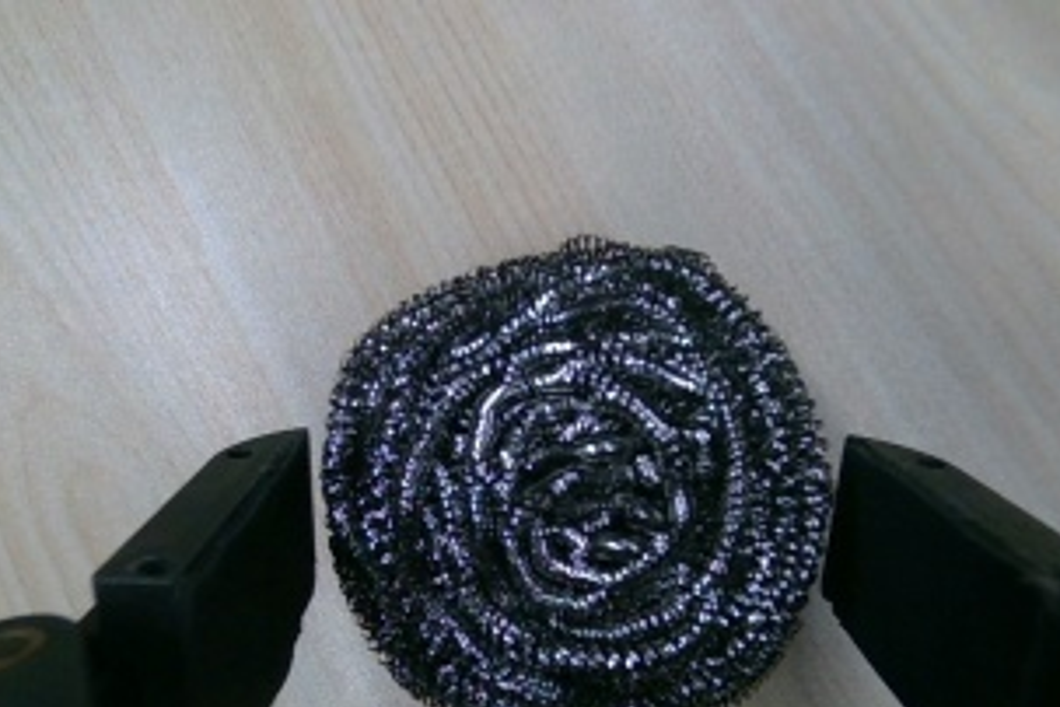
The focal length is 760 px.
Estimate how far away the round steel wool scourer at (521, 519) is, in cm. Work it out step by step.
Physical span ≈ 5.5 cm
Endpoints: (339, 578), (815, 425)
Span in the image = sqrt((815 - 339)^2 + (578 - 425)^2) = 500 px
Distance from the camera = focal length * physical span / span in the image = 760 * 5.5 / 500 = 8.4 cm
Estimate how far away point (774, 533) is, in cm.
8.1
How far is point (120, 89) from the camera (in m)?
0.12
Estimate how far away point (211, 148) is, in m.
0.12
